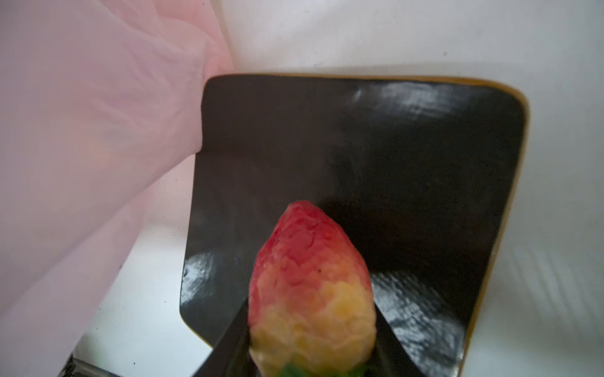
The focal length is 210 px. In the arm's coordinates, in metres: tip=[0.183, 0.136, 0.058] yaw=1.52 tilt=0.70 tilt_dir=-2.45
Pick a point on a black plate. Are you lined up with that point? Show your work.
Black plate: at (401, 153)
Where the gripper would land, going straight down: (306, 303)
Offset right in the picture ≈ 0.037 m
Offset up in the picture ≈ 0.065 m
Picture right, in the arm's axes = (cos(yaw), sin(yaw)) = (cos(1.52), sin(1.52)) = (0.051, 0.999)
Picture up, in the arm's axes = (-sin(yaw), cos(yaw)) = (-0.999, 0.051)
Move = offset right × picture right + offset up × picture up = 0.037 × (0.051, 0.999) + 0.065 × (-0.999, 0.051) = (-0.063, 0.040) m
Target = tip + move = (0.183, 0.136) + (-0.063, 0.040) = (0.120, 0.176) m
Distance to move = √((-0.063)² + 0.040²) = 0.075 m
Lined up (within 0.02 m)? 0.075 ≥ 0.02, so no
